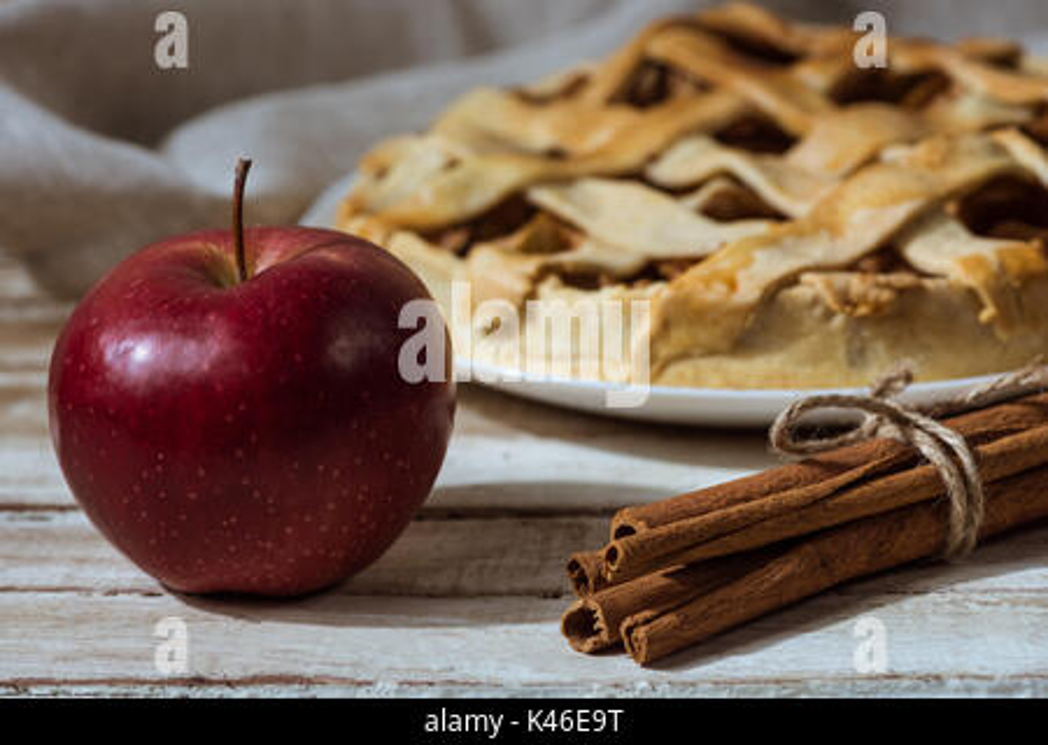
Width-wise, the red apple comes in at 7.8 centimeters.
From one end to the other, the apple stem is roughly 2.4 centimeters.
